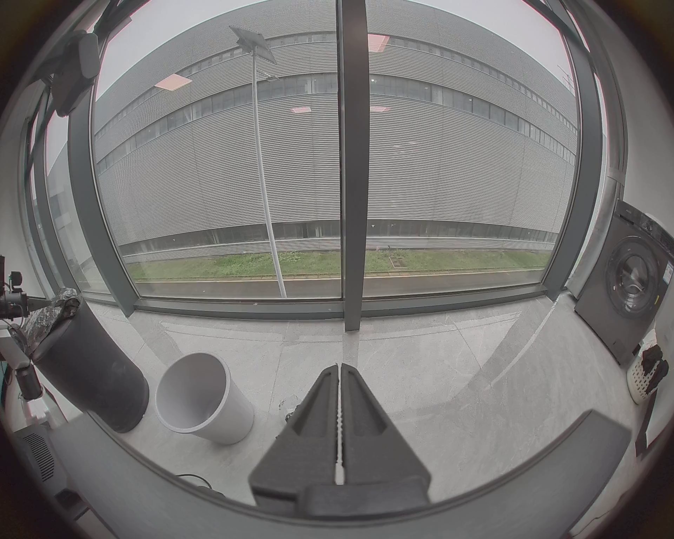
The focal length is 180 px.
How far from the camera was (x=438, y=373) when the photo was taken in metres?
0.587

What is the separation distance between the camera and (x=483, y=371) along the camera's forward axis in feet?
1.811

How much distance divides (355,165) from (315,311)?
646mm

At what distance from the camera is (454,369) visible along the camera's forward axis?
59.1cm

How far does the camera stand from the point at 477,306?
0.884 m

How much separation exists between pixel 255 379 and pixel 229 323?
363 millimetres

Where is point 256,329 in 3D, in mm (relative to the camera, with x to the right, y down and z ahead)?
(-384, 289, 806)

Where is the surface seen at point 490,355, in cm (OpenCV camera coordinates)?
(68.8, 38.6, 60.5)

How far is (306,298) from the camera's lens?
90.3 cm

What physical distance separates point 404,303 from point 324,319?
16.26 inches

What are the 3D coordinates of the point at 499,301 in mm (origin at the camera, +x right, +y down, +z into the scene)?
(1023, 202, 884)

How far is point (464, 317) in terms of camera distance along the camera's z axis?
2.713 feet

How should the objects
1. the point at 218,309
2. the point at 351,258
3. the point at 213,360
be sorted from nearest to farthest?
the point at 213,360 < the point at 351,258 < the point at 218,309

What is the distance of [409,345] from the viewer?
716 mm

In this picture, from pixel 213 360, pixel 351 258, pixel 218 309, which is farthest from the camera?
pixel 218 309

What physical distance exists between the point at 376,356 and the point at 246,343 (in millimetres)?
568

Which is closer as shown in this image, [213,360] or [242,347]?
[213,360]

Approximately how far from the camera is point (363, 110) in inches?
14.52

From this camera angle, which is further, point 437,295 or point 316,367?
point 437,295

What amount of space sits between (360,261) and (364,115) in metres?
0.434

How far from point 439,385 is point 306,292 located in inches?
27.70

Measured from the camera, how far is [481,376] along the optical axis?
1.765 ft

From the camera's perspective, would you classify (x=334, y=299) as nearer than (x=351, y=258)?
No
